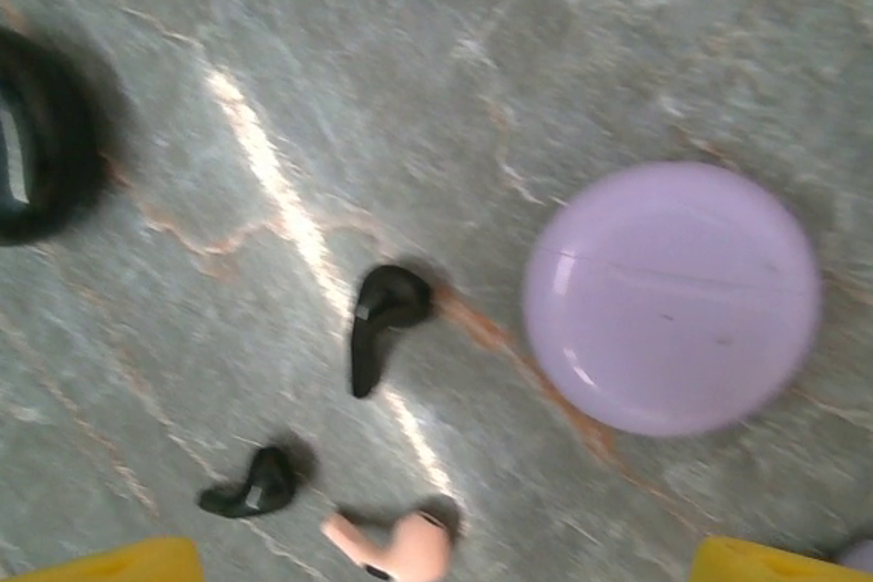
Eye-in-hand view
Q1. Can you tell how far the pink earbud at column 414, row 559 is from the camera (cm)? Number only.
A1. 13.7

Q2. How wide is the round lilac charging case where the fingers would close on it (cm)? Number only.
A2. 4.9

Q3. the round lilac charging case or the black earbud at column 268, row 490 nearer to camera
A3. round lilac charging case

